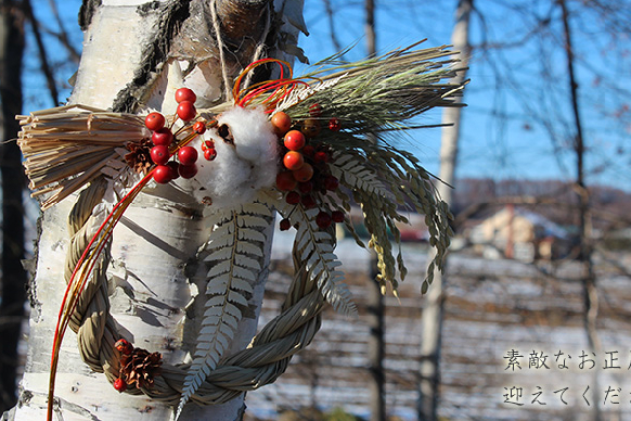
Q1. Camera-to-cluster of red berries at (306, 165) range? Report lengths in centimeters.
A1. 59.0 cm

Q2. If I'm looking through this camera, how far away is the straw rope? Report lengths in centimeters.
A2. 57.4 cm

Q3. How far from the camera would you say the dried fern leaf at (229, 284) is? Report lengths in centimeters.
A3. 59.1 cm

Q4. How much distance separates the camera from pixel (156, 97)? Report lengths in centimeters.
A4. 60.0 cm

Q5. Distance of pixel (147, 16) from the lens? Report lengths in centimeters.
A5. 60.3 cm

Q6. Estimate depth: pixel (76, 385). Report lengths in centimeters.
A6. 58.3 cm

